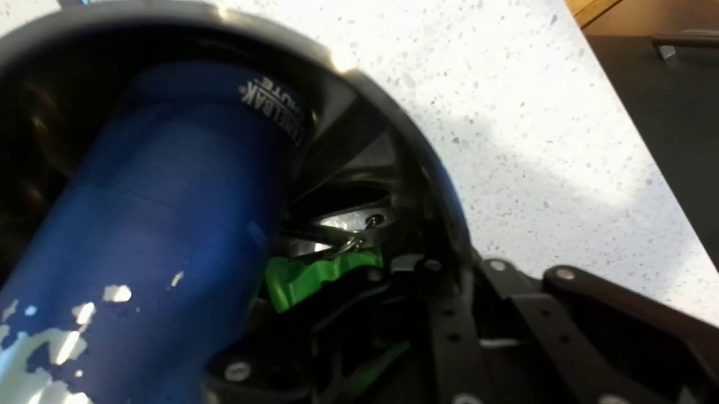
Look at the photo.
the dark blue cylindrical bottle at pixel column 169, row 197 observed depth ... 4.5 in
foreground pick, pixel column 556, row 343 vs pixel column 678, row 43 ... pixel column 556, row 343
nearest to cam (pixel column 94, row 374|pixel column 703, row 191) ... pixel column 94, row 374
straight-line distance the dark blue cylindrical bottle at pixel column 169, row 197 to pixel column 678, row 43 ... 26.1 in
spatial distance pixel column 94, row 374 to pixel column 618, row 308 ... 5.1 in
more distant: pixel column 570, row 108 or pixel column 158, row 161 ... pixel column 570, row 108
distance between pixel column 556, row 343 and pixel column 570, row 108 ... 6.3 in
